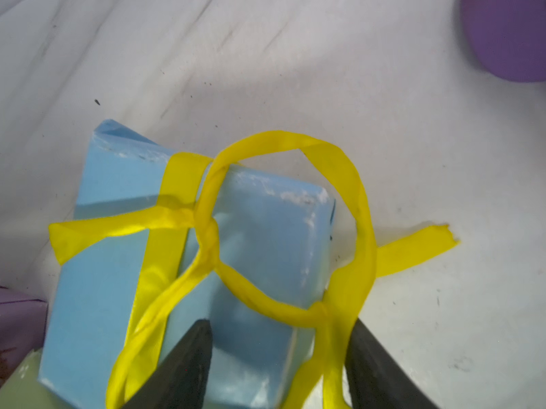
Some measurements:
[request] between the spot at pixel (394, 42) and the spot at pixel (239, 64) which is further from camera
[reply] spot at pixel (239, 64)
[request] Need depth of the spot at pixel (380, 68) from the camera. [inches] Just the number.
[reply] 6.3
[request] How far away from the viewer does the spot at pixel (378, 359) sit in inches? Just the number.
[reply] 2.8
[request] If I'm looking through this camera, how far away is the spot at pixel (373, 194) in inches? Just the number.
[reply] 6.2
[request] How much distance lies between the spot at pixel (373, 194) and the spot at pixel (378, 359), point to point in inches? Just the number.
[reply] 4.3
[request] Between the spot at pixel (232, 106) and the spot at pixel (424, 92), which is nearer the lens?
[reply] spot at pixel (424, 92)
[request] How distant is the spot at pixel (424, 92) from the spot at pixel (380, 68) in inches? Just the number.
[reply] 1.3
